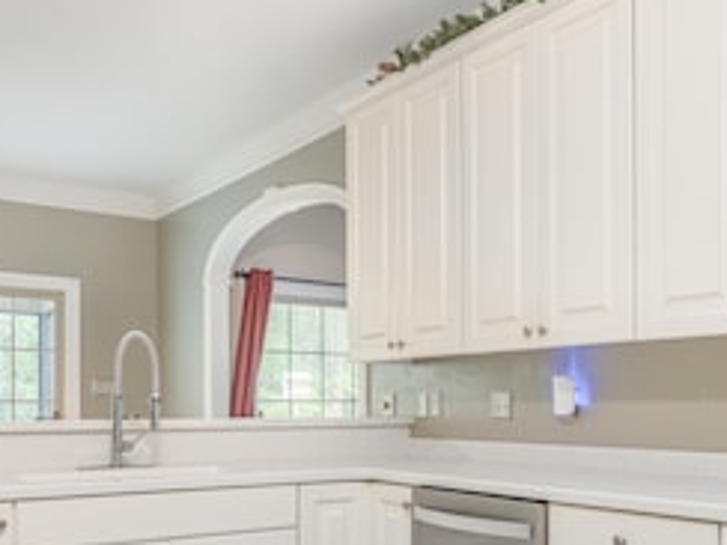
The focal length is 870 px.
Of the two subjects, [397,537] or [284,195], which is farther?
[284,195]

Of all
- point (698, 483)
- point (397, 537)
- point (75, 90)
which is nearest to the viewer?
point (698, 483)

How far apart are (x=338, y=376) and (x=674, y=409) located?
14.3 ft

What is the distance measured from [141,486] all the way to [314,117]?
2590 millimetres

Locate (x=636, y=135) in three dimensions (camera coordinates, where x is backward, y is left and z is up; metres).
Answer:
(-2.45, -0.77, 0.37)

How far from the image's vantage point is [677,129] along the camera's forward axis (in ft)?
7.67

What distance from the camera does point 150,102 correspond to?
15.3ft

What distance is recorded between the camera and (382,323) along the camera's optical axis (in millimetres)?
3434

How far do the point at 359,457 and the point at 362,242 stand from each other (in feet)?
2.86

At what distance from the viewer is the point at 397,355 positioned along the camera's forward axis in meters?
3.36

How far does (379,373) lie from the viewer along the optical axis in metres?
4.06

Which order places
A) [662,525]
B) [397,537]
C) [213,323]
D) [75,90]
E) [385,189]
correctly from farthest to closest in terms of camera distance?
1. [213,323]
2. [75,90]
3. [385,189]
4. [397,537]
5. [662,525]

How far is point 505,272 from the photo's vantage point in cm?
287

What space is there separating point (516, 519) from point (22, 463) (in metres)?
1.64

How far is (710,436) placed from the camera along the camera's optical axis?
248 centimetres

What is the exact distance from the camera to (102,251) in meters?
6.37

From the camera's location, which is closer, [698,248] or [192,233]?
[698,248]

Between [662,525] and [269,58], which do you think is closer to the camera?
[662,525]

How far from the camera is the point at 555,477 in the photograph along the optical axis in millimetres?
2548

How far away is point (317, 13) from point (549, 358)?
65.0 inches

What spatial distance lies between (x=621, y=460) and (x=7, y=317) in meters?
4.66

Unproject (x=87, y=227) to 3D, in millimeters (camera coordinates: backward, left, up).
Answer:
(-6341, 1897, 266)

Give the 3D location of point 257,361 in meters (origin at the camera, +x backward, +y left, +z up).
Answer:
(-6.09, 0.72, -0.65)
